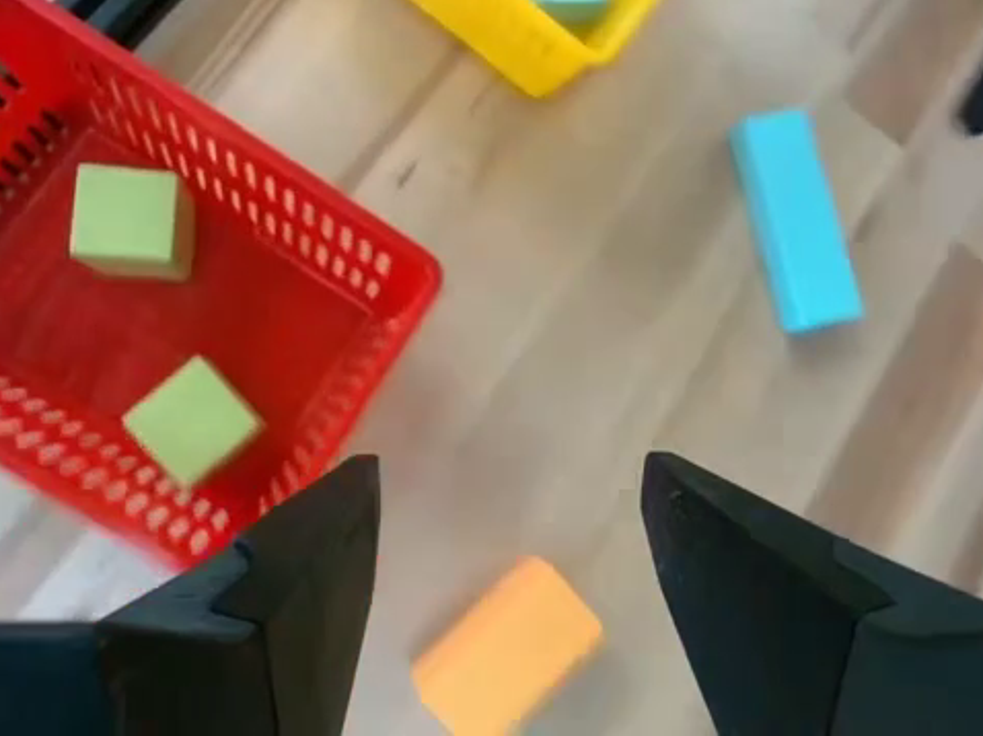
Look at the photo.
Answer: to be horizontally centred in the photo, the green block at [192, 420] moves right.
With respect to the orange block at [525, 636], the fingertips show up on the left side of the frame.
